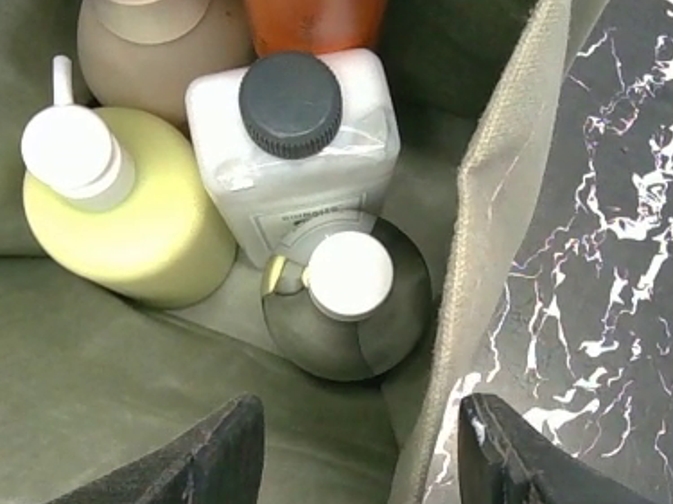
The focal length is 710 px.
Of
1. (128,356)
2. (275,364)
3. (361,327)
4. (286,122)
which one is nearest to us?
(286,122)

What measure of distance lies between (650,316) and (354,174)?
9.38 inches

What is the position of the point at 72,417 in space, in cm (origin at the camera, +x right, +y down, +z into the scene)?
(-10.0, 6.3, 27.2)

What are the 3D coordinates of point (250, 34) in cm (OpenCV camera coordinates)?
(-3.7, -9.6, 33.0)

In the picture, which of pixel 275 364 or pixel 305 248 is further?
pixel 275 364

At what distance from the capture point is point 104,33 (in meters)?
0.30

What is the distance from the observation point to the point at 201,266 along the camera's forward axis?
13.86 inches

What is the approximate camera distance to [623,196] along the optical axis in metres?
0.43

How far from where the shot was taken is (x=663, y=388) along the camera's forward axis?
1.332 feet

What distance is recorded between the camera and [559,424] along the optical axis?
1.318ft

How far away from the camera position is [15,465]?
23.4cm

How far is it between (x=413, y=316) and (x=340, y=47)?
0.11 meters

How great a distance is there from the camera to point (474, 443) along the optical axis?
0.396ft

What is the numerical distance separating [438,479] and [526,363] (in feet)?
0.28

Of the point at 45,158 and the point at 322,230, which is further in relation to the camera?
the point at 322,230

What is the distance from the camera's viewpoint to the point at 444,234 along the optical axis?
0.41 metres

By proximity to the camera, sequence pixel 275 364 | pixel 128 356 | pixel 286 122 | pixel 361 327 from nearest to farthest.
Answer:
pixel 286 122
pixel 361 327
pixel 128 356
pixel 275 364

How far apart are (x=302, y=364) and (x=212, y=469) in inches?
8.62

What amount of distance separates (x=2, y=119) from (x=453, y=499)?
294mm

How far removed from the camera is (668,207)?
16.88 inches

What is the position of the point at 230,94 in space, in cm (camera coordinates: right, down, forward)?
(-3.8, -5.6, 26.6)

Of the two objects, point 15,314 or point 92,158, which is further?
point 15,314

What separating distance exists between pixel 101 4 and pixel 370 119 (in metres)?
0.11
